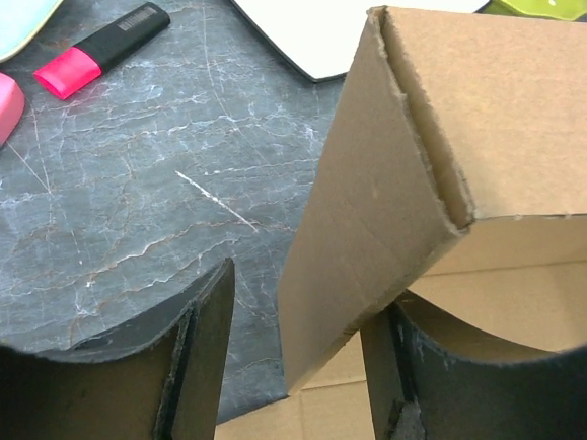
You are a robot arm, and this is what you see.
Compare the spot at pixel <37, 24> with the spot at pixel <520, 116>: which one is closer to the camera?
The spot at pixel <520, 116>.
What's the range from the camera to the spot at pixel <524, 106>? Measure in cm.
7.9 cm.
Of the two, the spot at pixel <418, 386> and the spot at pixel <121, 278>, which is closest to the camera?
The spot at pixel <418, 386>.
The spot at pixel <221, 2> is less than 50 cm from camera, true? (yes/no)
Yes.
